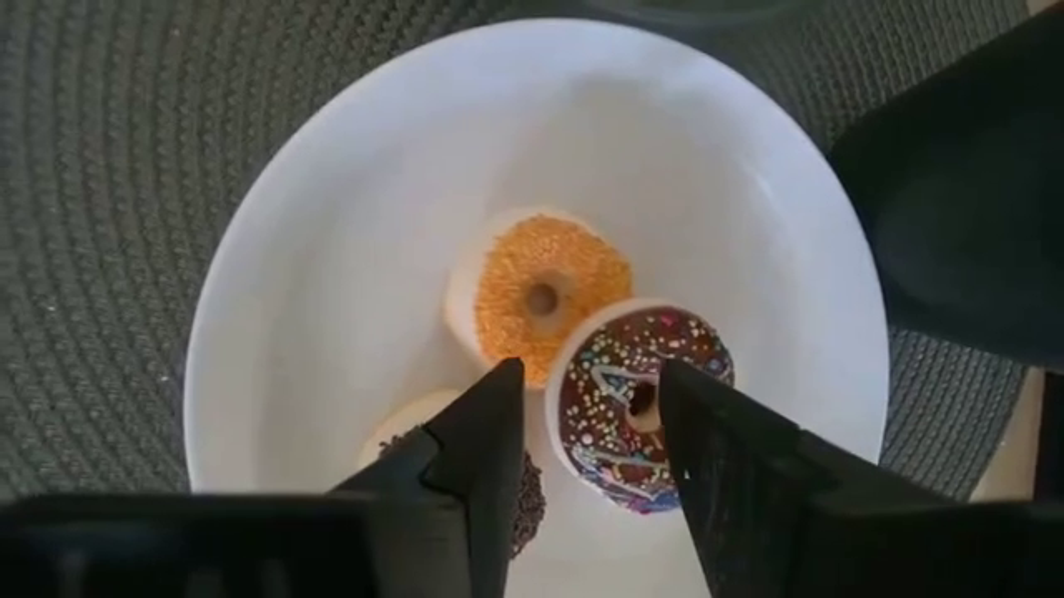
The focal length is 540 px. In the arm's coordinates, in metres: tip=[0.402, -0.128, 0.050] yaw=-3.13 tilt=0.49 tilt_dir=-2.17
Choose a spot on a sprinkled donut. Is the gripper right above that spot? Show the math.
Sprinkled donut: at (604, 417)
Where the gripper would land: (562, 381)
Gap right in the picture ~ 0.009 m
Gap up in the picture ~ -0.008 m
Picture right, in the arm's axes = (cos(yaw), sin(yaw)) = (cos(-3.13), sin(-3.13)) = (-1.000, -0.012)
Picture up, in the arm's axes = (-sin(yaw), cos(yaw)) = (0.012, -1.000)
Move = gap right * picture right + gap up * picture up = 0.009 * (-1.000, -0.012) + (-0.008) * (0.012, -1.000) = (-0.009, 0.008) m
Target = tip + move = (0.402, -0.128) + (-0.009, 0.008) = (0.393, -0.120) m
Length of the move = sqrt((-0.009)**2 + 0.008**2) = 0.012 m
Lined up (within 0.02 m)? 0.012 < 0.02, so yes
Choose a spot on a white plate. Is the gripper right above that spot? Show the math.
White plate: at (574, 115)
Where the gripper would land: (562, 381)
Gap right in the picture ~ 0.014 m
Gap up in the picture ~ 0.074 m
Picture right, in the arm's axes = (cos(yaw), sin(yaw)) = (cos(-3.13), sin(-3.13)) = (-1.000, -0.012)
Picture up, in the arm's axes = (-sin(yaw), cos(yaw)) = (0.012, -1.000)
Move = gap right * picture right + gap up * picture up = 0.014 * (-1.000, -0.012) + 0.074 * (0.012, -1.000) = (-0.013, -0.074) m
Target = tip + move = (0.402, -0.128) + (-0.013, -0.074) = (0.389, -0.202) m
Length of the move = sqrt((-0.013)**2 + (-0.074)**2) = 0.075 m
Lined up (within 0.02 m)? 0.075 >= 0.02, so no
